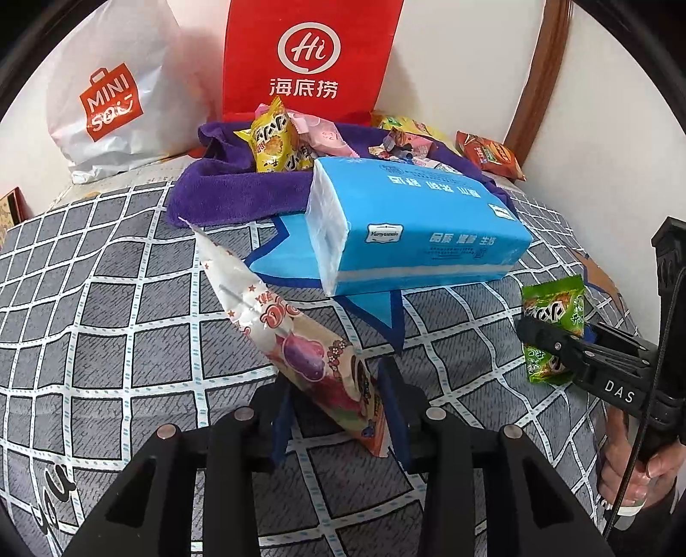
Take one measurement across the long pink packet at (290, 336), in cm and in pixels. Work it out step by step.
True span: about 2.1 cm
Edges: (269, 360), (308, 317)
Span in pixels = sqrt((308 - 269)^2 + (360 - 317)^2) = 58 px
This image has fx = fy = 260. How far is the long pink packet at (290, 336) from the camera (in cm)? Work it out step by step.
Depth = focal length * true span / span in pixels = 260 * 2.1 / 58 = 9.4 cm
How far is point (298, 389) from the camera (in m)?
0.114
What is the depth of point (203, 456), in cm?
6.1
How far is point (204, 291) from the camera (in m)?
0.143
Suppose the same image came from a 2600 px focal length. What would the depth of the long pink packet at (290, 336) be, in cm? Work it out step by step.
Depth = focal length * true span / span in pixels = 2600 * 2.1 / 58 = 94.1 cm
